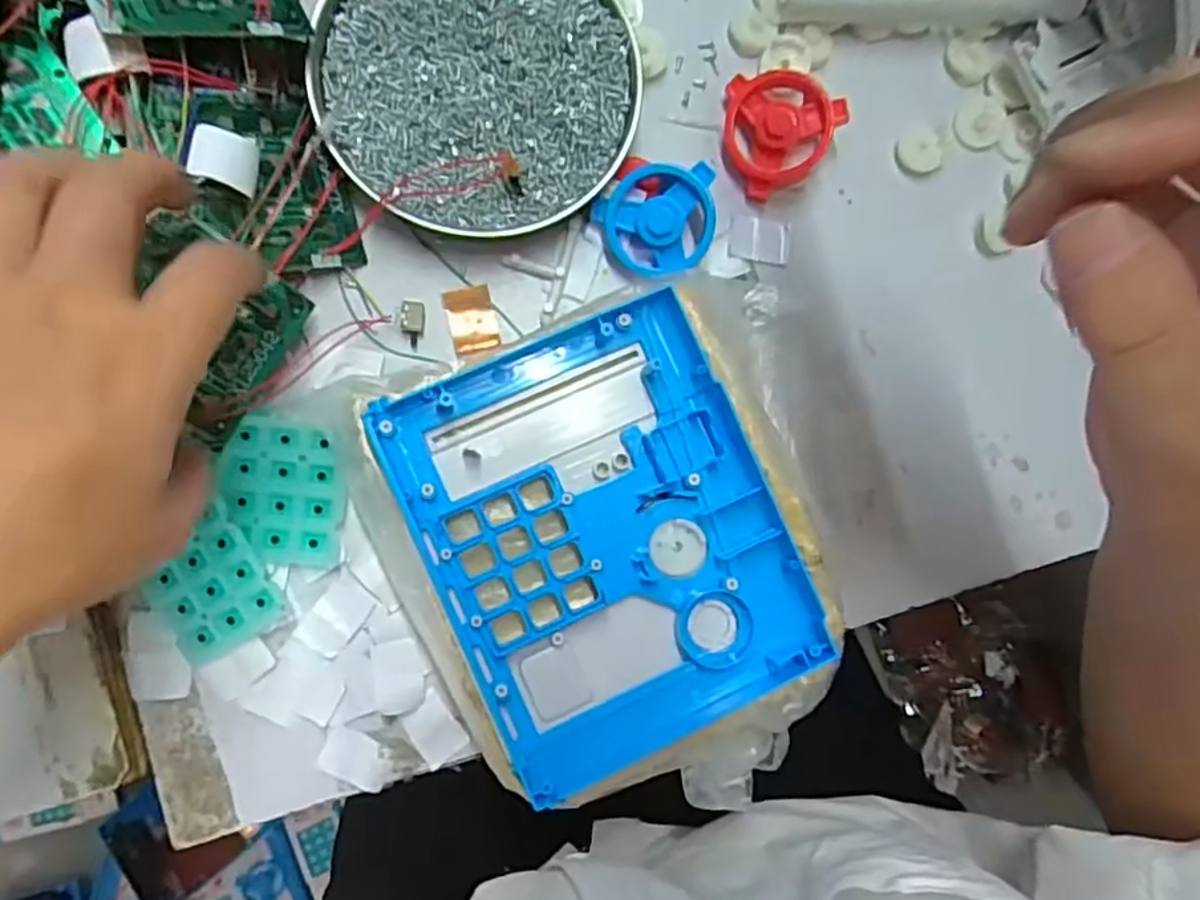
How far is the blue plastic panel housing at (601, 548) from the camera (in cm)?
29.8
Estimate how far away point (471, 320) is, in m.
0.331
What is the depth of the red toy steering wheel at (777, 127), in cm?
34.7
